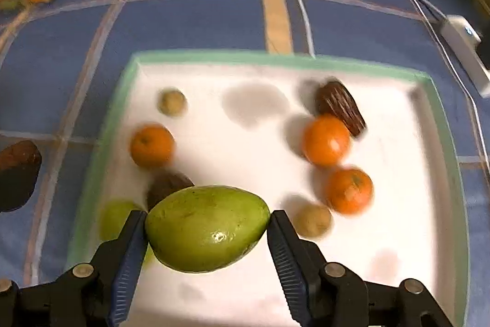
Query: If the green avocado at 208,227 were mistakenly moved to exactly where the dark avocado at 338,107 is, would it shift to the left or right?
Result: Right
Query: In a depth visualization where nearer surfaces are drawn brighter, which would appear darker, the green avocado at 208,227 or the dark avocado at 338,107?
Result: The dark avocado
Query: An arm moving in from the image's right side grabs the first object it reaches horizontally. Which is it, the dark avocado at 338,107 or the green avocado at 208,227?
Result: The dark avocado
